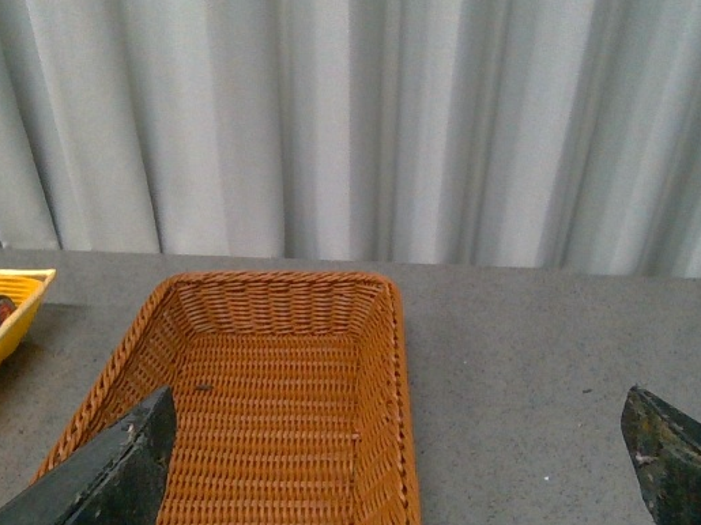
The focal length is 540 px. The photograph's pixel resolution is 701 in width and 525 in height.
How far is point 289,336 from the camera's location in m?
0.558

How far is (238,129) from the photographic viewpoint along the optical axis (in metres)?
0.642

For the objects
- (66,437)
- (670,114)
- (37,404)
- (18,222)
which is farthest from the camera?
(18,222)

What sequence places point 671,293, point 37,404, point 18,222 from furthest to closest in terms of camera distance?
point 18,222
point 671,293
point 37,404

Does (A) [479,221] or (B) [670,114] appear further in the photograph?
(A) [479,221]

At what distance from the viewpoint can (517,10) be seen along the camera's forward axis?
60.7cm

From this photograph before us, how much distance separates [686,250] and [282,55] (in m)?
0.563

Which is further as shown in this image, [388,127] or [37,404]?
[388,127]

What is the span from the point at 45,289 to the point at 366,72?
1.384ft

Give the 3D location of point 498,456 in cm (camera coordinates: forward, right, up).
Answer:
(43.7, 12.1, -15.8)

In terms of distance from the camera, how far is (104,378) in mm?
420

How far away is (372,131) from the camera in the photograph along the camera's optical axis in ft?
2.211

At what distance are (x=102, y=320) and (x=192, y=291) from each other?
131mm

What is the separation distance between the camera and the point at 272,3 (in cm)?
59.7

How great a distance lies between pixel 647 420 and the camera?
0.297ft

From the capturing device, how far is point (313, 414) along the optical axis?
0.459 meters

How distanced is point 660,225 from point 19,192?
0.828 metres

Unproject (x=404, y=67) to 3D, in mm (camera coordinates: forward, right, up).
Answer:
(642, 64, 229)

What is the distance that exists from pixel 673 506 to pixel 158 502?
8.4 cm

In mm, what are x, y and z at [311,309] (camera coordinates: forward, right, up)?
(558, -41, -48)

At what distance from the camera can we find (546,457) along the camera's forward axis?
1.433 feet

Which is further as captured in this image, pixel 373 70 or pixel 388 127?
pixel 388 127

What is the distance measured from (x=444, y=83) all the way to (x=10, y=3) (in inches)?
19.40
